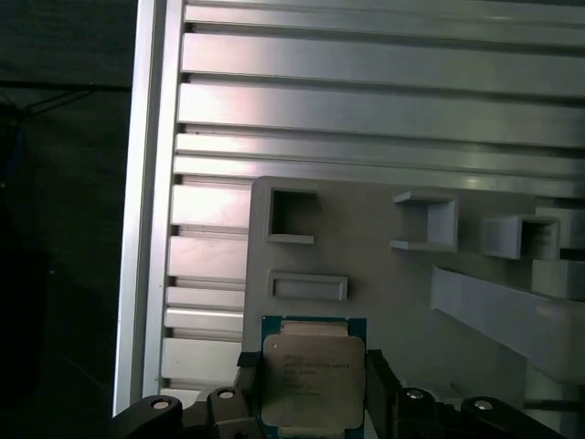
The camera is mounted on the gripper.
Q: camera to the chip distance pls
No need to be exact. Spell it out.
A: fifteen centimetres
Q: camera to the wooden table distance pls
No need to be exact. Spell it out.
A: wooden table not found
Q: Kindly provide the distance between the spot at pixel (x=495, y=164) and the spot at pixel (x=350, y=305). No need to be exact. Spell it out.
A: sixteen centimetres
